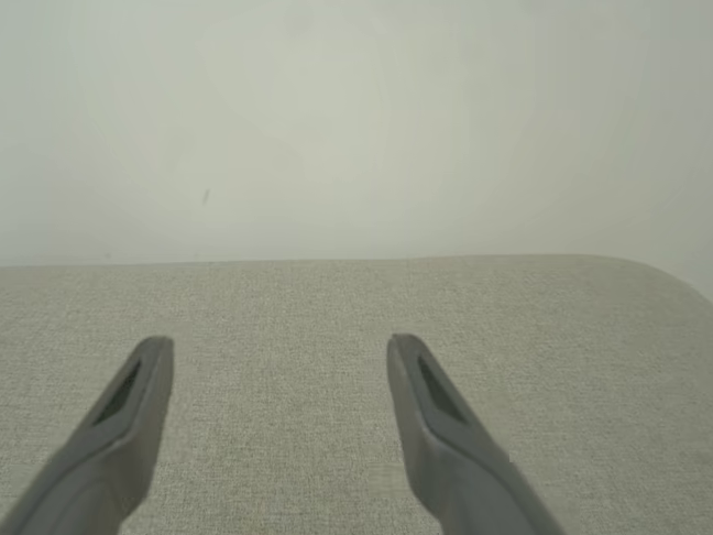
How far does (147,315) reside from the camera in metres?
0.356

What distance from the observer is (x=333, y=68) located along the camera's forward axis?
1.709 feet

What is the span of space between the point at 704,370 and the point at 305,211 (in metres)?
0.378

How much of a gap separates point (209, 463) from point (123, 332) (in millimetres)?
128

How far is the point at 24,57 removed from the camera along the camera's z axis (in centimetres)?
47.9

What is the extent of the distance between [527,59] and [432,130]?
107mm

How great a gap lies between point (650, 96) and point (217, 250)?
473 millimetres

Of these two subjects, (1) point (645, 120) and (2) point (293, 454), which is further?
(1) point (645, 120)

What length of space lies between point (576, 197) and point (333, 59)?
301 mm

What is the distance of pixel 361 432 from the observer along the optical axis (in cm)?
27.6

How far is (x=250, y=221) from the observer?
58.5 cm

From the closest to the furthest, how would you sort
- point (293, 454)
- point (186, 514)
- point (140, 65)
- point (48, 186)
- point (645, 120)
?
point (186, 514), point (293, 454), point (140, 65), point (48, 186), point (645, 120)

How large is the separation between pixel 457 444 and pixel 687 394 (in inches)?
12.33

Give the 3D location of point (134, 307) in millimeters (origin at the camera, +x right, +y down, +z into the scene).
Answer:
(-156, 28, 363)

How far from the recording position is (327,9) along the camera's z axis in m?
0.497

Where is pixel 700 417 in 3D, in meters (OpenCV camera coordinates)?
(0.192, 0.085, 0.317)

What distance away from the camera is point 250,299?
381mm

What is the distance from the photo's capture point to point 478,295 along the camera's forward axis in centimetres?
41.2

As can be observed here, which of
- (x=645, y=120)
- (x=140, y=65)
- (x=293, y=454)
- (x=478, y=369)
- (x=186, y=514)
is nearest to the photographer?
(x=186, y=514)

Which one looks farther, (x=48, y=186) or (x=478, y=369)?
(x=48, y=186)

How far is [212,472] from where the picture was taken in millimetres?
245

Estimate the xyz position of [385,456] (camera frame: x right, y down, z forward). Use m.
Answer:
(0.014, 0.093, 0.264)

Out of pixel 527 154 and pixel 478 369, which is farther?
pixel 527 154
